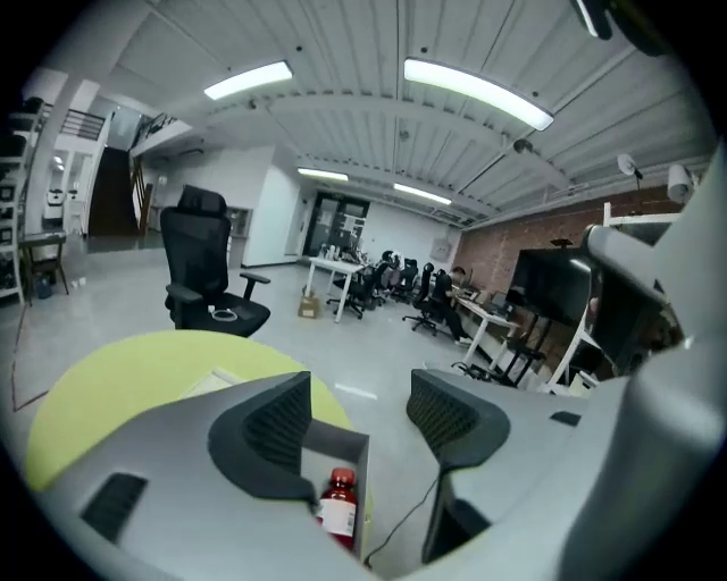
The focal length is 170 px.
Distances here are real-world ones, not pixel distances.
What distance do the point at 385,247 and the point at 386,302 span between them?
1.912m

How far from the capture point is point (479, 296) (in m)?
2.699

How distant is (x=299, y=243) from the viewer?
496.3cm

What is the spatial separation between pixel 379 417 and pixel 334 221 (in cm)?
503.1

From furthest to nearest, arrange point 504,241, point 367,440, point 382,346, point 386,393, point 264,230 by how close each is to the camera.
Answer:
point 264,230, point 504,241, point 382,346, point 386,393, point 367,440

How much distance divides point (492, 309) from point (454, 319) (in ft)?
2.084

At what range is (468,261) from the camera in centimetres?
394.7

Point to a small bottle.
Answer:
(337, 510)

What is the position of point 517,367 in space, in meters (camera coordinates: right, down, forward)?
(1.959, 1.006, 1.664)

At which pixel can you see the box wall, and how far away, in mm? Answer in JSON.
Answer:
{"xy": [335, 441], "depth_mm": 188}

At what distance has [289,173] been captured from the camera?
325.0 centimetres

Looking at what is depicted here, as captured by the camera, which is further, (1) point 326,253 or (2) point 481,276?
(2) point 481,276

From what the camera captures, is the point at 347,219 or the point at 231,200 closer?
the point at 231,200

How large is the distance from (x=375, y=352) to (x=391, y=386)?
1.632ft

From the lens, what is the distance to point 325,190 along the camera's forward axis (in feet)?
15.096

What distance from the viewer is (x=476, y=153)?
1764 millimetres

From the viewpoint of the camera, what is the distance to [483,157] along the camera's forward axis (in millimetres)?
1771

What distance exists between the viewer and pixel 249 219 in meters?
2.807

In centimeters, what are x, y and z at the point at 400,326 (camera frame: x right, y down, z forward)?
(58.0, 61.3, 276.1)
